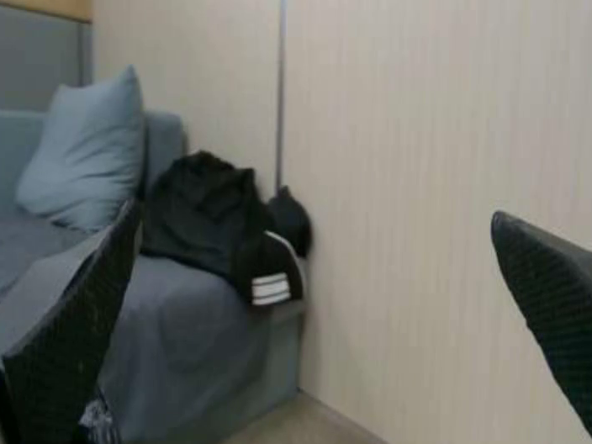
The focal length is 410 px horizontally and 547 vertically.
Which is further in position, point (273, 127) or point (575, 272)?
point (273, 127)

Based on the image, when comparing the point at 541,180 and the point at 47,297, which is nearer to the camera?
the point at 47,297

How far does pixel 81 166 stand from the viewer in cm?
119.6

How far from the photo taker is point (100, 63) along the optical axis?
1.79 meters

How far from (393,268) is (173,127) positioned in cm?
81.0

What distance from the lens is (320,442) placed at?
908 millimetres

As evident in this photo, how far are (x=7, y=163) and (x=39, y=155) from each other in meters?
0.30

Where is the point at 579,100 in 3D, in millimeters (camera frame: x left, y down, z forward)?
(-446, -143, 651)

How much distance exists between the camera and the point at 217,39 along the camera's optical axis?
123.7 cm

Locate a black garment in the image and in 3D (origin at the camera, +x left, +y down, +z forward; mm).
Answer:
[208, 216], at (218, -10, 1025)

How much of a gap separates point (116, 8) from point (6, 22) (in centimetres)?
41.7

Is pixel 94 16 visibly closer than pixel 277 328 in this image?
No

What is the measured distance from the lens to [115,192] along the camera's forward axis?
1.19 meters

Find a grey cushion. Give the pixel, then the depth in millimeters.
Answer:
[86,151], 1209 millimeters

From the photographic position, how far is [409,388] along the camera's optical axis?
0.87m

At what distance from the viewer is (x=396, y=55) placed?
856mm

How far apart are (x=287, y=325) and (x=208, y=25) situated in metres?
0.73

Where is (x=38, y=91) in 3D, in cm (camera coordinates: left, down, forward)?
(108.1, -41.1, 169.7)

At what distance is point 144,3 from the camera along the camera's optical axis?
1509 mm

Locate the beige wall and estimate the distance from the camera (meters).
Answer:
[473, 140], 0.762 meters
